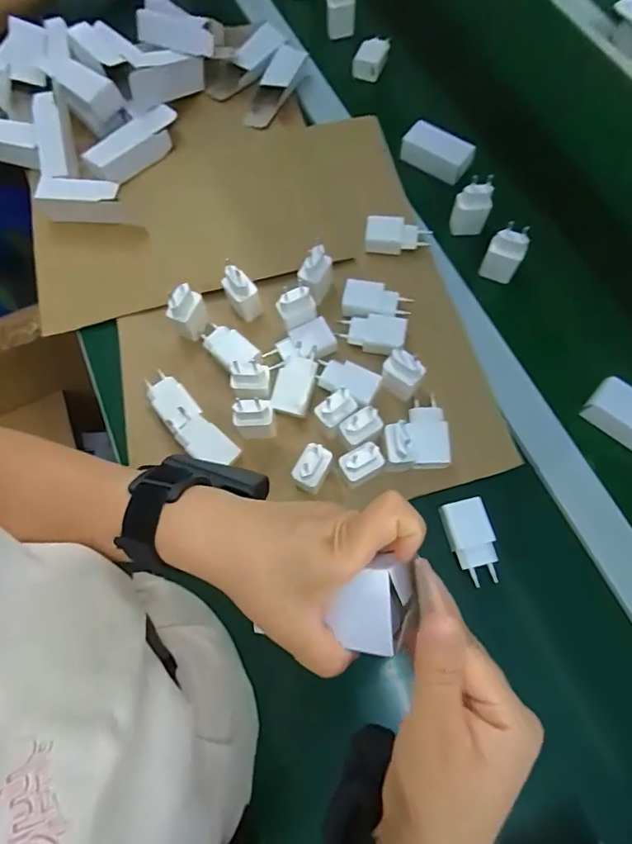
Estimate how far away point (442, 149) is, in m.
0.610
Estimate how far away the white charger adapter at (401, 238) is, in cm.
56.7
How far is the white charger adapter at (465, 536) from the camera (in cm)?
44.8
